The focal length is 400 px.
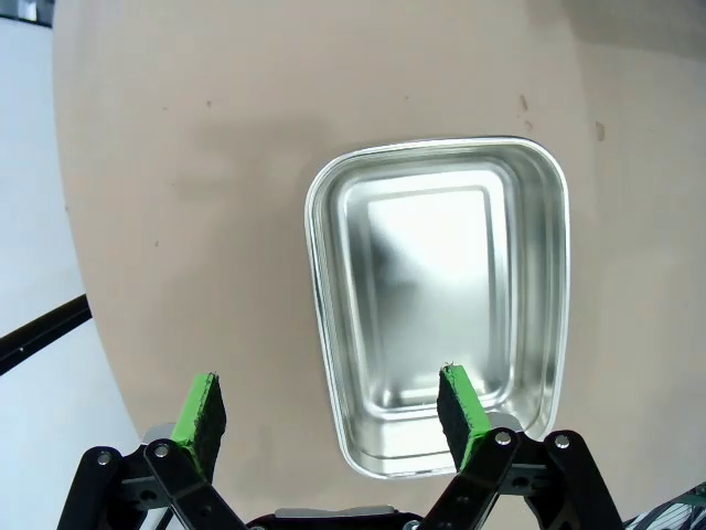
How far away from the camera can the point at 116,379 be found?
0.920ft

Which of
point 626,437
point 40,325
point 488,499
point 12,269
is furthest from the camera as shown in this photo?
point 12,269

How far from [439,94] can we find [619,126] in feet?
0.418

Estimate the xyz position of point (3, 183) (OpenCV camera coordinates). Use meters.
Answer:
(-0.814, -0.214, 0.689)

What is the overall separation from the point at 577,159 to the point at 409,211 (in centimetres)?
11.6

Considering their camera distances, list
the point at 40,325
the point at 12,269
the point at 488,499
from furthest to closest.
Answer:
the point at 12,269 → the point at 40,325 → the point at 488,499

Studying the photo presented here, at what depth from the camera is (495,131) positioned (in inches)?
8.62

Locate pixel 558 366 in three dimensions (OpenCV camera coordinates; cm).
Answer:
(12.0, 5.2, 19.9)

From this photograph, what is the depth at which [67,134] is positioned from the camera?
231 millimetres

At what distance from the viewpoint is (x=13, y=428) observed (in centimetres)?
59.1

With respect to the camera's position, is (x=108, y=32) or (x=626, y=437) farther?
(x=626, y=437)

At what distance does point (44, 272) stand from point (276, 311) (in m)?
0.836

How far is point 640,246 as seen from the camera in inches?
9.03

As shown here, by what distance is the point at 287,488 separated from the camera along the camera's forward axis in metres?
0.297

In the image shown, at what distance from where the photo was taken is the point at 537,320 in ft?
0.727

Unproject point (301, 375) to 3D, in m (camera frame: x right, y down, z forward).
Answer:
(-0.029, 0.070, 0.266)

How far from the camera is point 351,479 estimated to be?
0.953 feet

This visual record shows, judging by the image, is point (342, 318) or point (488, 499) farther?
point (342, 318)

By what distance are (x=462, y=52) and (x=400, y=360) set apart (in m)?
0.200

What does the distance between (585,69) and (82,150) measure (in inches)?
13.68

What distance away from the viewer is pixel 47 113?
88.5cm

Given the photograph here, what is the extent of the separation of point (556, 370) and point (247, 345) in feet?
0.643

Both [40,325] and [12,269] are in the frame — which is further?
[12,269]
